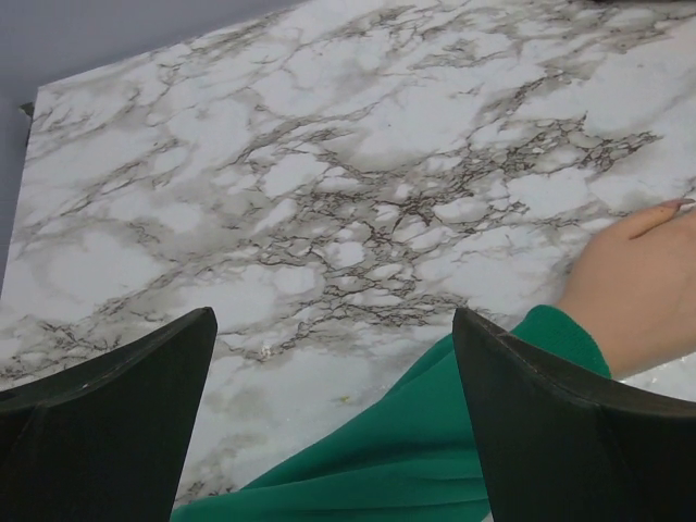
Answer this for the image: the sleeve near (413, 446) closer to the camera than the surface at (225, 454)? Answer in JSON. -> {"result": true}
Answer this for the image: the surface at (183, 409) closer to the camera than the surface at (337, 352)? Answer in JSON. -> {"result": true}
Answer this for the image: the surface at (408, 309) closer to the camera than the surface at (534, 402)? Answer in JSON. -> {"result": false}
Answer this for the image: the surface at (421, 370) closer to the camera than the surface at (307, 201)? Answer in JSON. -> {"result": true}
